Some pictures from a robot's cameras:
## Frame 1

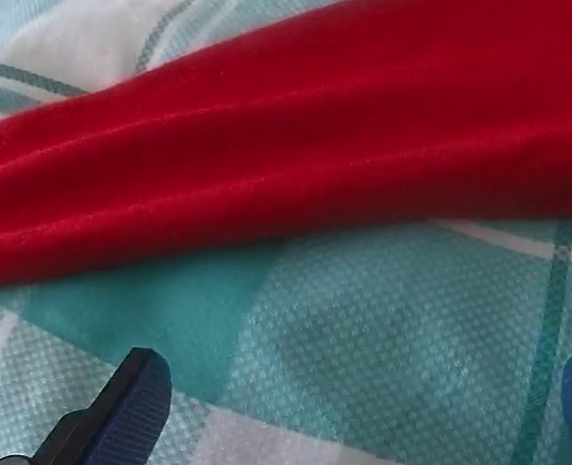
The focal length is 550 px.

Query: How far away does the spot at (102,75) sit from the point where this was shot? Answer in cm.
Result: 21.2
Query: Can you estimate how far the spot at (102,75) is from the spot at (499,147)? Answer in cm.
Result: 15.6
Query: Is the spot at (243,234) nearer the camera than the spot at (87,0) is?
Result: yes
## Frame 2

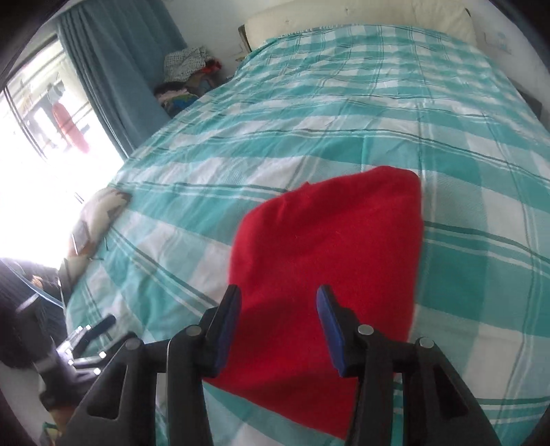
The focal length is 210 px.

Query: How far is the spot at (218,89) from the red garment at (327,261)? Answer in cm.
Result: 131.5
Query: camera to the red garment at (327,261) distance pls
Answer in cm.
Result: 18.0
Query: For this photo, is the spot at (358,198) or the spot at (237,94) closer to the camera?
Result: spot at (358,198)
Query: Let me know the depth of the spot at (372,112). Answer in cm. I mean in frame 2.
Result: 35.1
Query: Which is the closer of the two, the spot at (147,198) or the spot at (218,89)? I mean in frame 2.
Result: spot at (147,198)
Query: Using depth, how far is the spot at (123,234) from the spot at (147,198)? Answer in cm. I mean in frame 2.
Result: 11.5
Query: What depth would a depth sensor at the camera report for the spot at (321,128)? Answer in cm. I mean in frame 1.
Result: 17.5
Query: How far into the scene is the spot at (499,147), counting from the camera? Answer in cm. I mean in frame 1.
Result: 15.6
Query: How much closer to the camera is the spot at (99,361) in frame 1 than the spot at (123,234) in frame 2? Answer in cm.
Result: 27.3
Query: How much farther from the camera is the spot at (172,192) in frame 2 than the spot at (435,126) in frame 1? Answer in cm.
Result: 24.6
